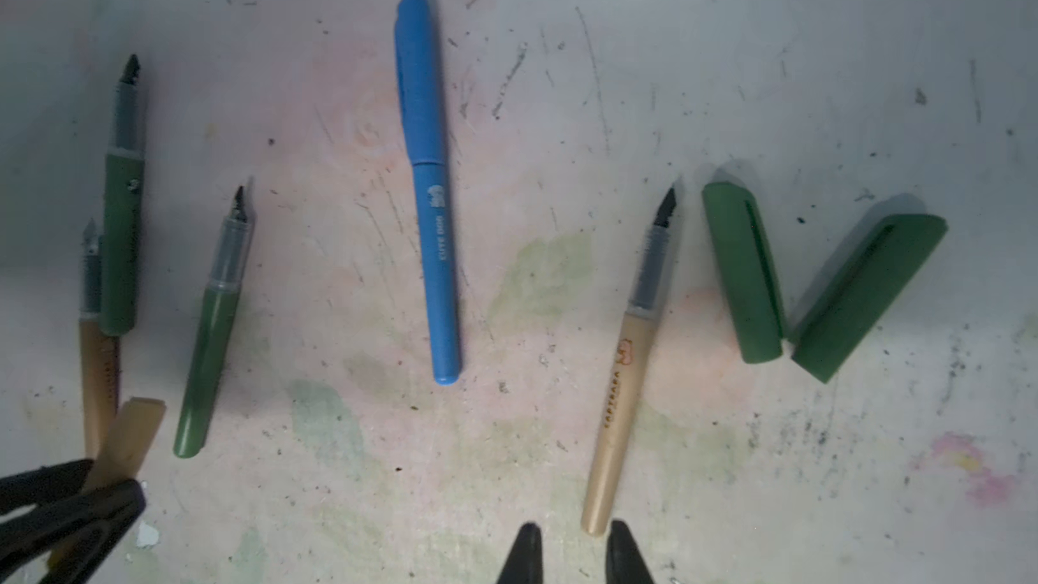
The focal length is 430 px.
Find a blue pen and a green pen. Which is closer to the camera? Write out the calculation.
Blue pen: at (419, 80), depth ≈ 16.3 cm
Green pen: at (223, 287), depth ≈ 19.2 cm
Compare the depths: 16.3 < 19.2
Answer: blue pen
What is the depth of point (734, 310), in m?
0.147
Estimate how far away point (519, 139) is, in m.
0.168
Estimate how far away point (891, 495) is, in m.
0.146
